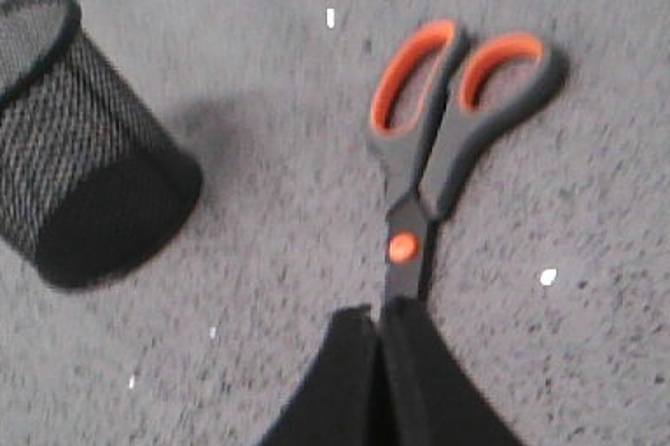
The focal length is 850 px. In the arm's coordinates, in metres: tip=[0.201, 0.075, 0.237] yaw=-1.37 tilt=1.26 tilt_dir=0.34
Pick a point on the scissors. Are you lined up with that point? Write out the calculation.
Scissors: at (429, 154)
Where the gripper would land, going straight down: below the picture
Offset right in the picture ≈ -0.027 m
Offset up in the picture ≈ 0.171 m
Picture right, in the arm's axes = (cos(yaw), sin(yaw)) = (cos(-1.37), sin(-1.37)) = (0.199, -0.980)
Picture up, in the arm's axes = (-sin(yaw), cos(yaw)) = (0.980, 0.199)
Move = offset right × picture right + offset up × picture up = -0.027 × (0.199, -0.980) + 0.171 × (0.980, 0.199) = (0.162, 0.060) m
New position = tip + move = (0.201, 0.075) + (0.162, 0.060) = (0.363, 0.135) m
Length of the move = √(0.162² + 0.060²) = 0.173 m
Lined up (within 0.02 m)? 0.173 ≥ 0.02, so no
